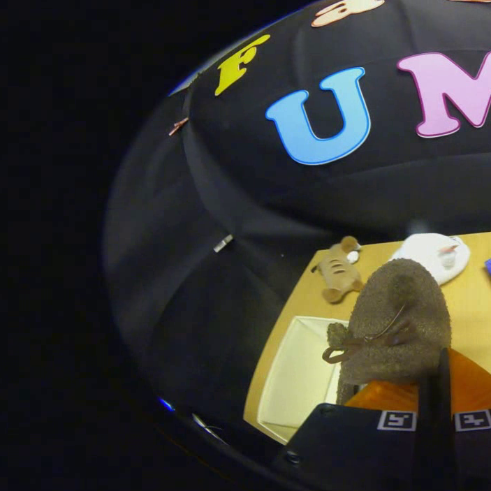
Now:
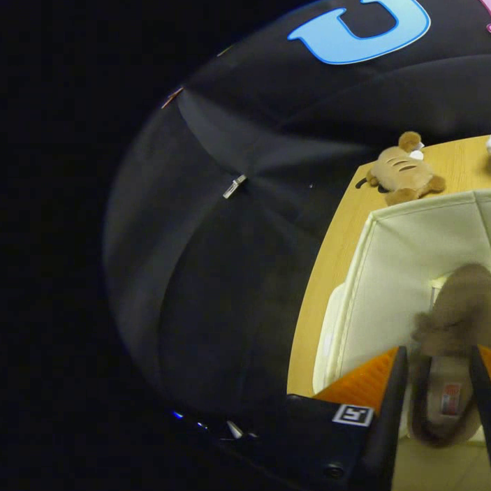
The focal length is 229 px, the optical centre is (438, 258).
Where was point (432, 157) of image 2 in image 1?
[363, 258]
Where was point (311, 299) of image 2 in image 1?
[270, 347]
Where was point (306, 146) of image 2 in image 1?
[280, 223]
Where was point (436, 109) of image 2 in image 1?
[374, 213]
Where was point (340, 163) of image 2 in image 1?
[306, 241]
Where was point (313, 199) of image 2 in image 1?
[283, 265]
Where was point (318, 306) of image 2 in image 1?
[273, 353]
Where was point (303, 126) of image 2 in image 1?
[279, 208]
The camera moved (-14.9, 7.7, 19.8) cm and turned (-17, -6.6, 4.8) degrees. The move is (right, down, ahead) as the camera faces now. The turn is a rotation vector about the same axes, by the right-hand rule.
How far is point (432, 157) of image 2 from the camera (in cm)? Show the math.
Same point in image 1: (363, 258)
Lens distortion: too large to triangulate
Depth ≈ 50.1 cm
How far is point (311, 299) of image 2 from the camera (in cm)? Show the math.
Same point in image 1: (270, 347)
Lens distortion: too large to triangulate
Depth ≈ 40.7 cm
